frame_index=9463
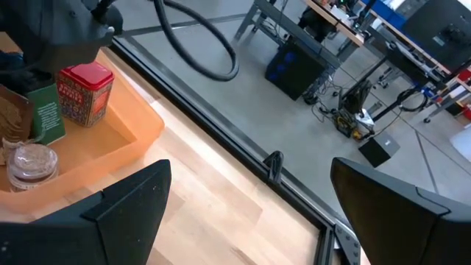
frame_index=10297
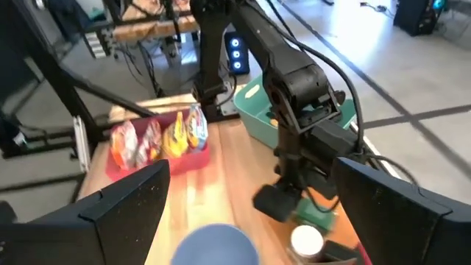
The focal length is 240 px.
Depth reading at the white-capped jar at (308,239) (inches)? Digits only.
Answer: 14
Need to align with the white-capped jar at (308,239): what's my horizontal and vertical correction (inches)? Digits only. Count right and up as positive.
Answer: [+4, -9]
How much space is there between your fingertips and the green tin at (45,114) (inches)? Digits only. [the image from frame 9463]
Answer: 10
